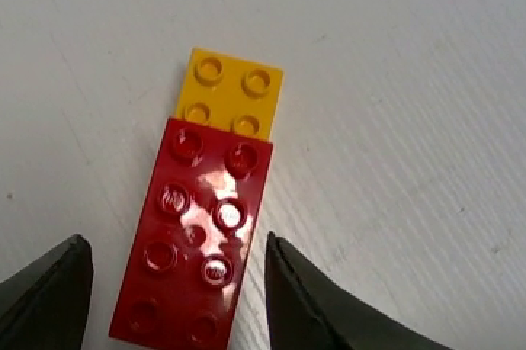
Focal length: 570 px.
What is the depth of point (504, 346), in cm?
19.3
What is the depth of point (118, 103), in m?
0.203
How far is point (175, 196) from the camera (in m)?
0.157
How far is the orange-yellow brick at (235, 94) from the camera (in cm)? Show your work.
True span ≈ 3.1 cm
Edge pixels: (185, 82), (277, 105)
Apparent span = √((277 − 185)² + (105 − 82)²) = 95 px
Depth = focal length × true span ÷ apparent span = 570 × 3.1 ÷ 95 = 18.6 cm
